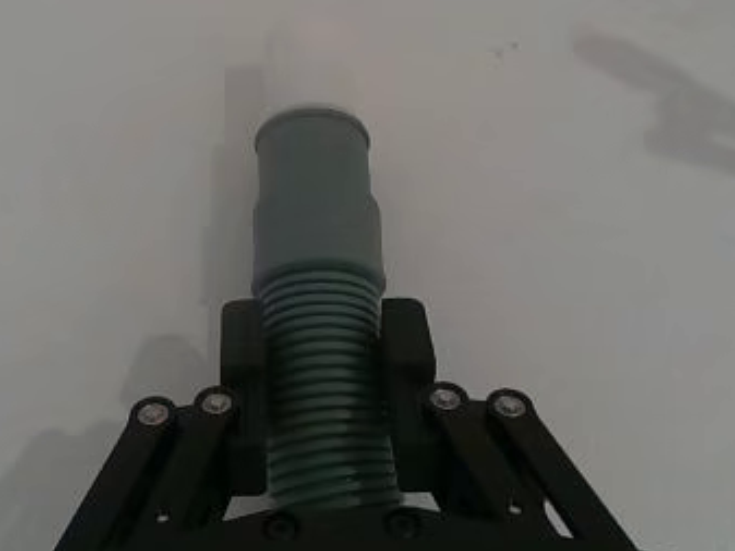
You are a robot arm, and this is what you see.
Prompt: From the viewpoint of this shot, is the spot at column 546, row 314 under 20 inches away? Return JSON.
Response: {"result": true}

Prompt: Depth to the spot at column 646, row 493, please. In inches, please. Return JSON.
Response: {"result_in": 7.0}

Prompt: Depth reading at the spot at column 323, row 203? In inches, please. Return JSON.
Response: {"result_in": 6.4}

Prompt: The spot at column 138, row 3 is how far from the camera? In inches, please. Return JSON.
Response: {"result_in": 8.7}

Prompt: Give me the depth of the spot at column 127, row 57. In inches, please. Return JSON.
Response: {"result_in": 8.5}

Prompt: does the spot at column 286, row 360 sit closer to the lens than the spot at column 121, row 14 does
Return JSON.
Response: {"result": true}

